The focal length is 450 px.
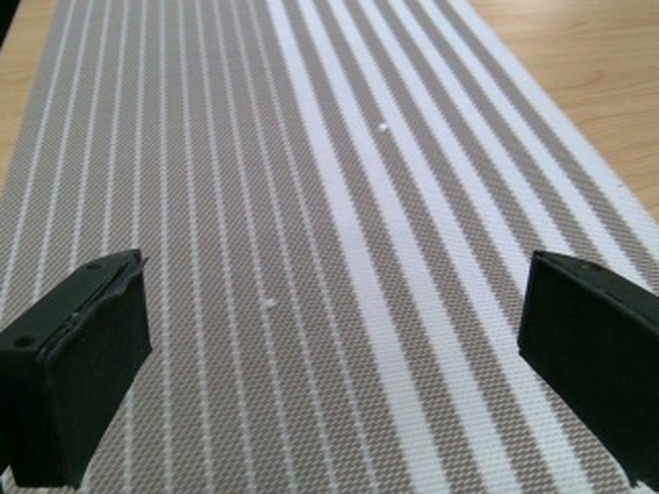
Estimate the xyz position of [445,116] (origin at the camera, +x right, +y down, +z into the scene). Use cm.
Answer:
(6.5, -7.4, 25.7)

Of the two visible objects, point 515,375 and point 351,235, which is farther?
point 351,235

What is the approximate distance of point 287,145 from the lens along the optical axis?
23.2 centimetres

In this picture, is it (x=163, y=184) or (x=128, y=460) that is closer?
(x=128, y=460)

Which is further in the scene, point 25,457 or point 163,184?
point 163,184

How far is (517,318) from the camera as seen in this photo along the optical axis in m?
0.18

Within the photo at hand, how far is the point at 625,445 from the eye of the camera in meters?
0.07

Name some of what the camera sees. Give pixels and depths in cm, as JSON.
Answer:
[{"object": "woven mat", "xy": [291, 206], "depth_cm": 20.7}]

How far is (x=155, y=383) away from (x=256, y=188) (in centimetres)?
10.0

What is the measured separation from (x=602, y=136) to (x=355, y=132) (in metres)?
0.14

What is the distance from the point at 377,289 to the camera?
185mm

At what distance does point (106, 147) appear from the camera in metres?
0.22

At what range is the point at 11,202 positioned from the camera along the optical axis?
0.637 feet

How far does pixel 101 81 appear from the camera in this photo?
25.2cm

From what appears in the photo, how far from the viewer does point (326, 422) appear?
0.15 m

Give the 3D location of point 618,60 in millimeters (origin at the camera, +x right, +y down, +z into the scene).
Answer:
(190, -123, 308)

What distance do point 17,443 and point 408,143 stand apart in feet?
0.71

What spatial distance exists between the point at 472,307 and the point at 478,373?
0.090 feet
